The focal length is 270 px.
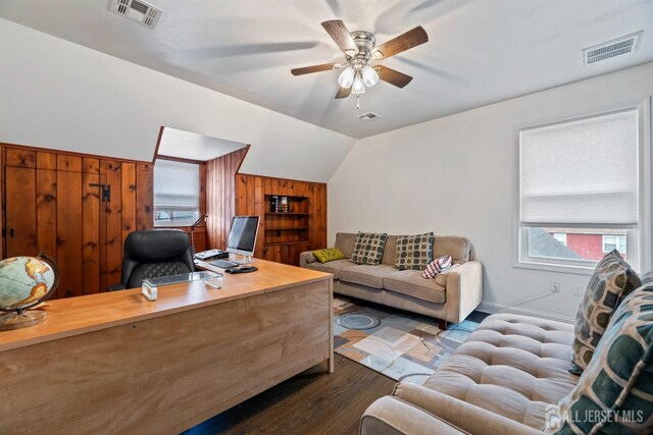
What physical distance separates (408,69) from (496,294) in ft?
9.05

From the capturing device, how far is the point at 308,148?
172 inches

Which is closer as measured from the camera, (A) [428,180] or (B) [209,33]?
(B) [209,33]

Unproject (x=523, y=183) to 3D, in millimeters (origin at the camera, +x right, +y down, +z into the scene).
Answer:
(2279, -389, 3076)

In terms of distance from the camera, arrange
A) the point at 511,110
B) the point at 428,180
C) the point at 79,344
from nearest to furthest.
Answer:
the point at 79,344 < the point at 511,110 < the point at 428,180

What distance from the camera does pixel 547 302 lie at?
288 cm

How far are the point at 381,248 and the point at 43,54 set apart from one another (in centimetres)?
398

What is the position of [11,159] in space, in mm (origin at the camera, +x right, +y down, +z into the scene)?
(-2940, -543, 2488)

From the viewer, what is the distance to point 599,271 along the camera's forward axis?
4.40 feet

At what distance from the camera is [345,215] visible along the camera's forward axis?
5027 mm

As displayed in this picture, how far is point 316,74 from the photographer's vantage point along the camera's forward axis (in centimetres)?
254

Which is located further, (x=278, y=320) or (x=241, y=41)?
(x=241, y=41)

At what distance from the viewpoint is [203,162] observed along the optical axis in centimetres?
485

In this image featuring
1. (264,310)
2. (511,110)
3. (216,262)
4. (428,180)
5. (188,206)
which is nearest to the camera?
(264,310)

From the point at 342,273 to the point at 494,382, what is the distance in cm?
259

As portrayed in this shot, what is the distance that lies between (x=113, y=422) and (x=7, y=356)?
0.51 metres

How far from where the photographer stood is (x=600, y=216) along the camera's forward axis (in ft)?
8.60

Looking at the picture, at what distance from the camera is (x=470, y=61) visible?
2318mm

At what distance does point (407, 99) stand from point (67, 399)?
11.5 feet

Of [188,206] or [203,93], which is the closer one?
[203,93]

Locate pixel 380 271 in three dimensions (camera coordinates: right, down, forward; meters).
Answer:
(0.69, 0.70, 3.43)

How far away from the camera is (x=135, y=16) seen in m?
1.80

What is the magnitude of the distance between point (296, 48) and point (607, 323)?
8.22 ft
